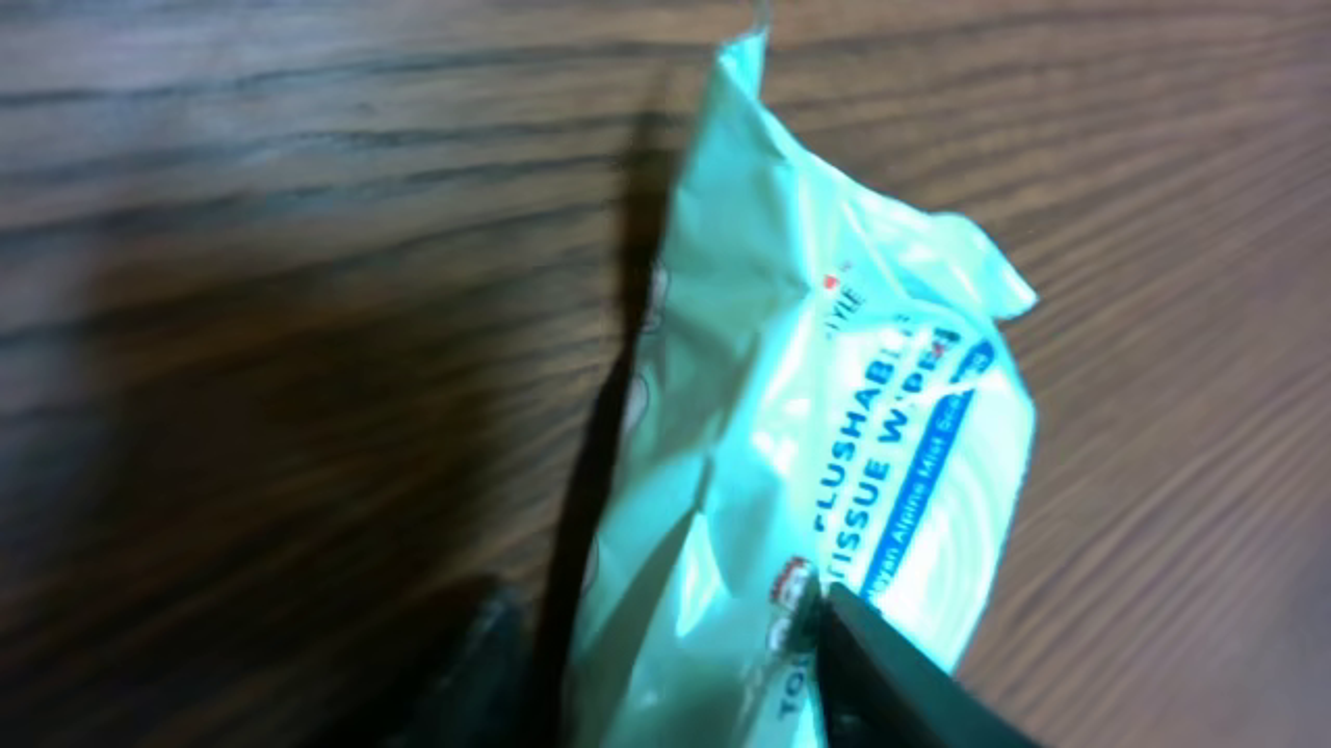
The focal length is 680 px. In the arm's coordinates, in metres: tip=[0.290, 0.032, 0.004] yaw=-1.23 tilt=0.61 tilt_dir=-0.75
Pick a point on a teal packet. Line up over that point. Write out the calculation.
Teal packet: pixel (828, 412)
Going straight down, the gripper lands at: (658, 618)
Error right in the picture: about 0.014 m
Error up in the picture: about 0.032 m
Picture right, in the arm's axes = (cos(yaw), sin(yaw)) = (cos(-1.23), sin(-1.23)) = (0.334, -0.942)
Picture up, in the arm's axes = (-sin(yaw), cos(yaw)) = (0.942, 0.334)
Move = error right * picture right + error up * picture up = 0.014 * (0.334, -0.942) + 0.032 * (0.942, 0.334) = (0.035, -0.002) m
Target = tip + move = (0.290, 0.032) + (0.035, -0.002) = (0.325, 0.030) m
Length of the move = sqrt(0.035^2 + (-0.002)^2) = 0.035 m
Lined up before the move (within 0.02 m)? 0.035 >= 0.02, so no
